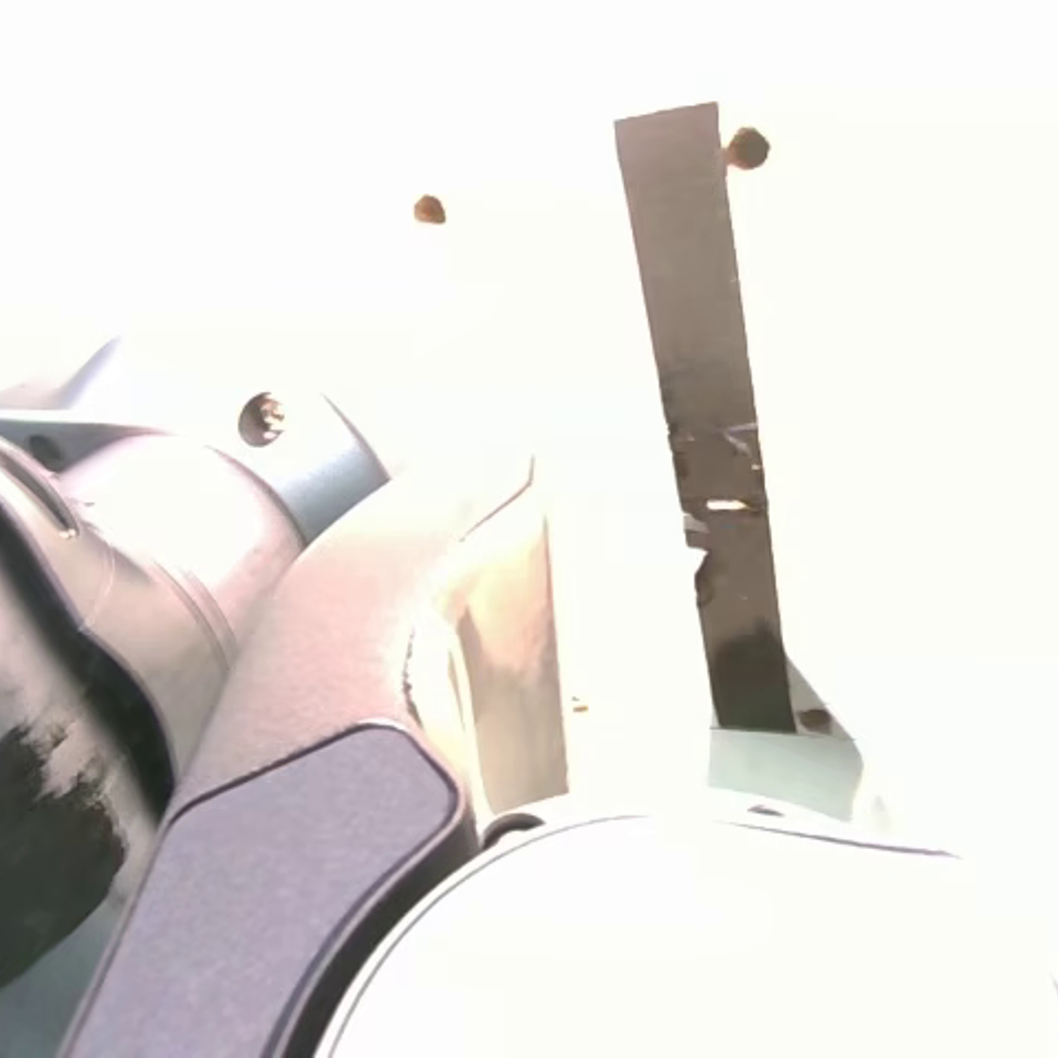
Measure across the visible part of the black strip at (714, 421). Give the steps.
Real size: about 1.9 cm
Endpoints: (667, 430), (754, 415)
Size in pixels = sqrt((754 - 667)^2 + (430 - 415)^2) = 88 px
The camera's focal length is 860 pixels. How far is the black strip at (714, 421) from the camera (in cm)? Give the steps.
Depth = focal length * real size / size in pixels = 860 * 1.9 / 88 = 18.6 cm
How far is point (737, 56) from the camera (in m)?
0.144
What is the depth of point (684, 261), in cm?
16.6
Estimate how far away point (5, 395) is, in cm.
23.5
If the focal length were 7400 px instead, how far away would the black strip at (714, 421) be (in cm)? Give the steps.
Depth = focal length * real size / size in pixels = 7400 * 1.9 / 88 = 159.8 cm
